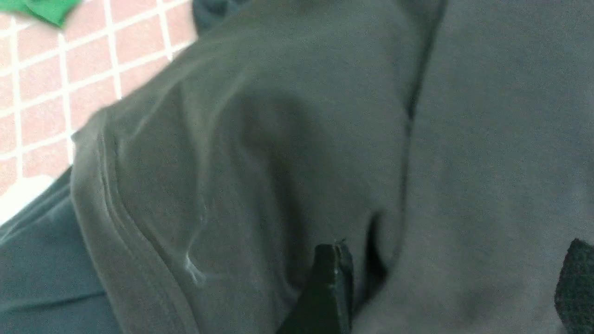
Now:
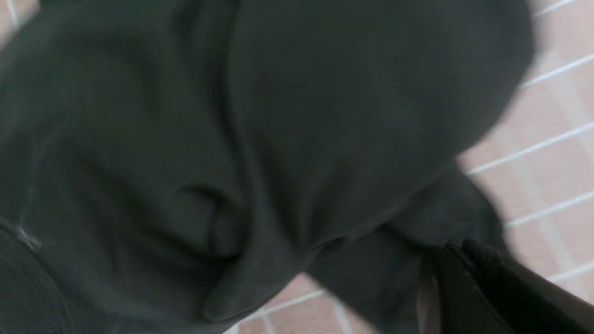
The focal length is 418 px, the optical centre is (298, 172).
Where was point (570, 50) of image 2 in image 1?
out of view
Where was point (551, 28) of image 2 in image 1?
out of view
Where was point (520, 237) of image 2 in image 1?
out of view
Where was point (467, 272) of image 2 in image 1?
on the gripper
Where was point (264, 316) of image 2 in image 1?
out of view
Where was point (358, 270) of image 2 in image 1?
out of view
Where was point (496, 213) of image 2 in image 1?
out of view
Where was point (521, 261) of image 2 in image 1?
out of view
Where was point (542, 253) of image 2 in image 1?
out of view
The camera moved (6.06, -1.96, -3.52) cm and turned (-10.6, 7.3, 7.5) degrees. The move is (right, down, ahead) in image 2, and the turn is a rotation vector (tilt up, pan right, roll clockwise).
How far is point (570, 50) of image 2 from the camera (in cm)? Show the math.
Match in image 1: out of view, so can't triangulate
Estimated depth ≈ 26.8 cm
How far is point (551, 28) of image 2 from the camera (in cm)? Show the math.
Match in image 1: out of view, so can't triangulate
Estimated depth ≈ 27.2 cm
